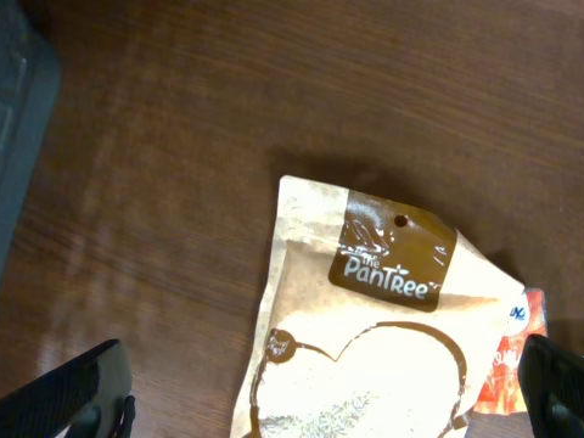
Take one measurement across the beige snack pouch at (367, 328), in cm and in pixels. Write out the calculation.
Actual size ≈ 15.1 cm
Endpoints: (261, 307), (494, 353)
Size in pixels = √((494 - 261)² + (353 - 307)²) = 237 px
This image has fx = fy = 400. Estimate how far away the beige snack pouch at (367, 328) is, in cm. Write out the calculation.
Depth = focal length × actual size / size in pixels = 400 × 15.1 / 237 = 25.5 cm
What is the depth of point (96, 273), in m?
0.28
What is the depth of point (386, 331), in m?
0.25
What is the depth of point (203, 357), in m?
0.27
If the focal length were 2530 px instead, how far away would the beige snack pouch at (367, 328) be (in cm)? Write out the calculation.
Depth = focal length × actual size / size in pixels = 2530 × 15.1 / 237 = 161.2 cm
